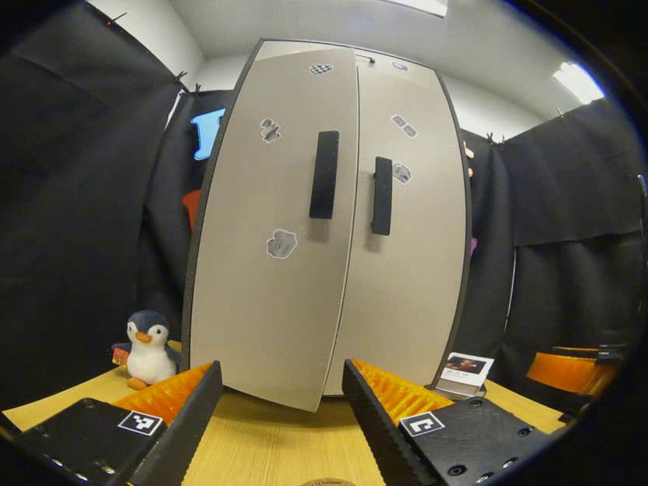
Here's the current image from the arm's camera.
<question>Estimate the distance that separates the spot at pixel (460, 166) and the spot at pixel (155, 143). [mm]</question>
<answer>1267mm</answer>
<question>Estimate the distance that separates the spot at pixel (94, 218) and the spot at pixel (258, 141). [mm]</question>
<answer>774mm</answer>
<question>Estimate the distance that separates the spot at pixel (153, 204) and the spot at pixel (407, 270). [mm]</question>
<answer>1118mm</answer>
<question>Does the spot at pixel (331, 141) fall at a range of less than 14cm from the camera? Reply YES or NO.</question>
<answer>NO</answer>
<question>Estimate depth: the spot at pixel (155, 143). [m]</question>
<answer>0.950m</answer>
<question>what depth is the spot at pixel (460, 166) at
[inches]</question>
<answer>17.2in</answer>
